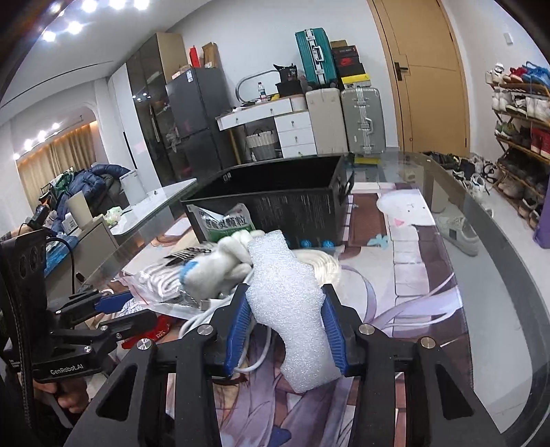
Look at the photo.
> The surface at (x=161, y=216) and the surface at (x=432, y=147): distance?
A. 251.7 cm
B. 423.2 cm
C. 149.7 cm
A
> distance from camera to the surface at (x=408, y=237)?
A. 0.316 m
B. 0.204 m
B
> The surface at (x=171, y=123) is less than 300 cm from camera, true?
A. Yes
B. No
A
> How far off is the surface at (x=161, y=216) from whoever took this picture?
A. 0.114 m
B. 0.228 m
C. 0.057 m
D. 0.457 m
D
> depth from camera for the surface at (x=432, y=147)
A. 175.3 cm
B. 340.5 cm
A
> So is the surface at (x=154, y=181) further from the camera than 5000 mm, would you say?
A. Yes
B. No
B
